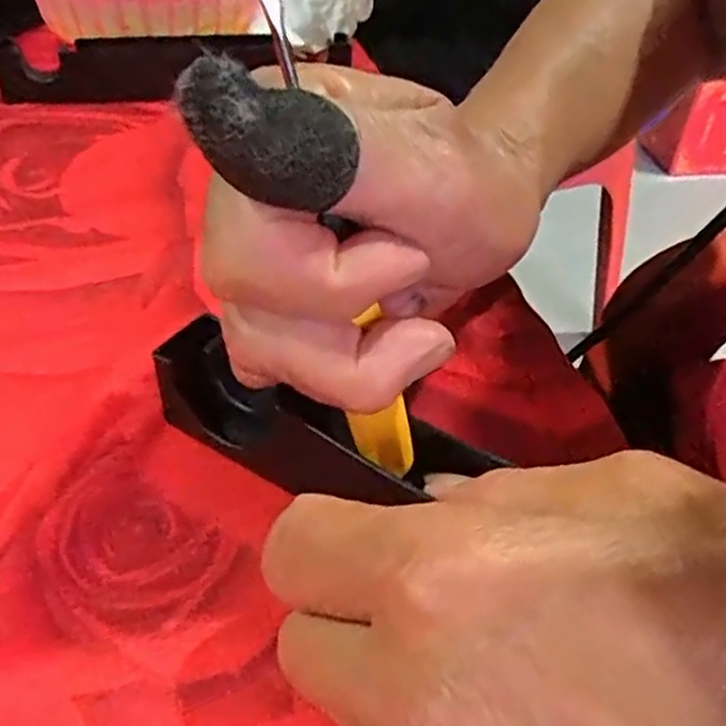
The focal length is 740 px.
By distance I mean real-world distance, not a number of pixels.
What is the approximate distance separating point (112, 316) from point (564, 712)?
20.3 centimetres

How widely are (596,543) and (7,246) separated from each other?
258 millimetres

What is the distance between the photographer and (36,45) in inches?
18.26

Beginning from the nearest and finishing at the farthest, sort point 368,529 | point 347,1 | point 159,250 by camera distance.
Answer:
point 368,529 < point 159,250 < point 347,1

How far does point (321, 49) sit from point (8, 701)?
414mm

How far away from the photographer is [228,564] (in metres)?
0.20

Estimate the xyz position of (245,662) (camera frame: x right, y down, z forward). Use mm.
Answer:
(-28, 70, 177)

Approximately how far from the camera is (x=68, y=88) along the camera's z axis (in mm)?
389

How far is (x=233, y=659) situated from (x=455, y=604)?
3.12 inches

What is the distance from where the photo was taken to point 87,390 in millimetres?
230

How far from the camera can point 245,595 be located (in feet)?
0.62

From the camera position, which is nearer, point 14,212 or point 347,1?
point 14,212

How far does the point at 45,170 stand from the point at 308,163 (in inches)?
10.07

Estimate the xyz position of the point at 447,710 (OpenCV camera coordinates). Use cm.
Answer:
(1.3, 5.4, 11.8)

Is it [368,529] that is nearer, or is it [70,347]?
[368,529]

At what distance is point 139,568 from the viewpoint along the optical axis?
0.19m

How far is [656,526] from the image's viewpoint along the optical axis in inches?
5.24

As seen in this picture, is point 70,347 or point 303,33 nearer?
point 70,347

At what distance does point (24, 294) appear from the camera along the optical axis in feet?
0.88

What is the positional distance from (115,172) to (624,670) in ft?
1.00

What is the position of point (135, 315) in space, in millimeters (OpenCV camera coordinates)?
(-83, -18, 265)

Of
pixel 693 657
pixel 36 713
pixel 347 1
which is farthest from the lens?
pixel 347 1

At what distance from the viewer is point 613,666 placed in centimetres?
11.5
